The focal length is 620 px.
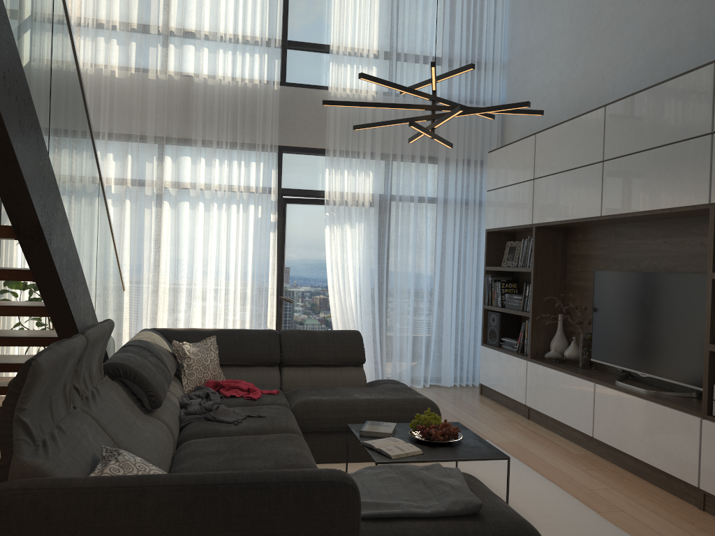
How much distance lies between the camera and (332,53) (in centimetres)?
632

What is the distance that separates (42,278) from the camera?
255 cm

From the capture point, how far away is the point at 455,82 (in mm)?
6572

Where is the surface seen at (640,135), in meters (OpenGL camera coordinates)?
(1.83, 0.85, -4.00)

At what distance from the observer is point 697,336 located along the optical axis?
3721 millimetres

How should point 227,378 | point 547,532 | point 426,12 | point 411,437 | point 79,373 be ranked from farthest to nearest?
point 426,12 > point 227,378 > point 411,437 > point 547,532 > point 79,373

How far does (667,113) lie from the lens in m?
3.76

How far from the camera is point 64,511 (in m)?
1.68

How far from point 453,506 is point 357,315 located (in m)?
4.16

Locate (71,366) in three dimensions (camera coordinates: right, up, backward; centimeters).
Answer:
(-105, -36, -227)

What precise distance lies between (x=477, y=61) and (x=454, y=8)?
61 cm

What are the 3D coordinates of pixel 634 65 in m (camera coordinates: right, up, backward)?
(2.07, 1.51, -4.62)

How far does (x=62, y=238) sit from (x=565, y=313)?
3825 millimetres

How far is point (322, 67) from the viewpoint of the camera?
6597 mm

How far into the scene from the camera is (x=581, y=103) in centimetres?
530

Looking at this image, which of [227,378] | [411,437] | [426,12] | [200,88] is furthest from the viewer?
[426,12]

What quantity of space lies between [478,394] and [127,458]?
480 centimetres

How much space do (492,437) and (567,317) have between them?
52.2 inches

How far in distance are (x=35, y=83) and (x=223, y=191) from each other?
3.83 meters

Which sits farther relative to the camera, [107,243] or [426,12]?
[426,12]

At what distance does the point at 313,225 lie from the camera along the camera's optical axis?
673cm

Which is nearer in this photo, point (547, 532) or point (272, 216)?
point (547, 532)

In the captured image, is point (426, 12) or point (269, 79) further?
point (426, 12)
